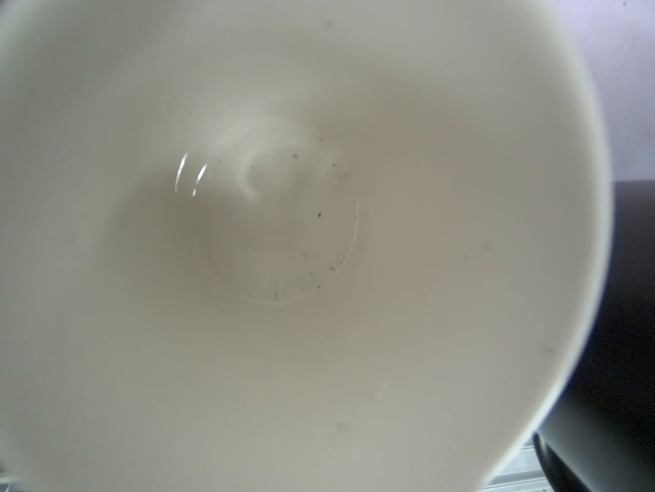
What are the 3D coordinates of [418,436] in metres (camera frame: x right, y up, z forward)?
(0.021, -0.043, 0.069)

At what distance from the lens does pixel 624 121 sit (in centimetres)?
15.5

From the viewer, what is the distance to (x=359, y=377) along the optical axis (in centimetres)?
9.0

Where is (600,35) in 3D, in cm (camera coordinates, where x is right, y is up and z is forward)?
(12.6, 9.1, 13.9)

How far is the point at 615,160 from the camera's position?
160 millimetres

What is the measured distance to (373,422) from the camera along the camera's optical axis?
7.7cm

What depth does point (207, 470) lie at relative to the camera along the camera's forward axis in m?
0.06

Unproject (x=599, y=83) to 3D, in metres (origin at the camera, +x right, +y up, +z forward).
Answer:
(0.131, 0.073, 0.146)

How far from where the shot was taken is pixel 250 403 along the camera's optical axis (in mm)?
82

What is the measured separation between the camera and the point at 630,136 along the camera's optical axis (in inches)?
6.22

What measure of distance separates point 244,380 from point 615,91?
0.21m

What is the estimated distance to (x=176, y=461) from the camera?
5.8 cm

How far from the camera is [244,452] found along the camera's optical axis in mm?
68
